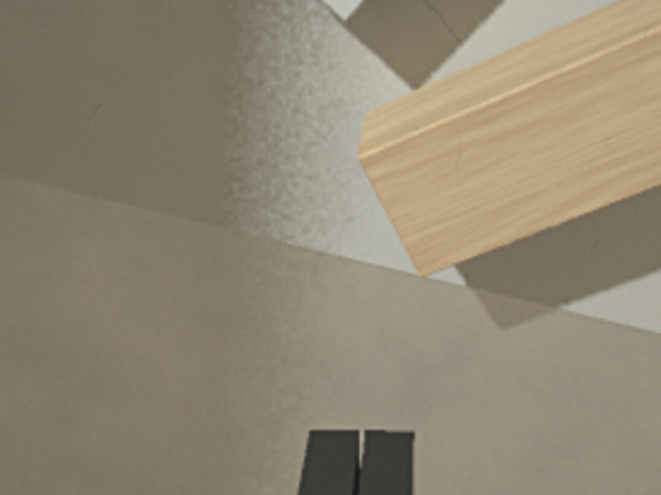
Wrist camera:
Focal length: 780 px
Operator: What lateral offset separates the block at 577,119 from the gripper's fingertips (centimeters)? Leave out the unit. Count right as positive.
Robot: 5.7
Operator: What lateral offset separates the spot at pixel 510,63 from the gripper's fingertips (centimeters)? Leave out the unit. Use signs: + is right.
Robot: 3.9
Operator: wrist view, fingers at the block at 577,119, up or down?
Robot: up
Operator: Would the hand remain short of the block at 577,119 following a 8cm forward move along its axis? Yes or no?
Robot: Yes.
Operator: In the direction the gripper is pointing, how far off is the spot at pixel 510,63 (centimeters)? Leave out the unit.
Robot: 12.8
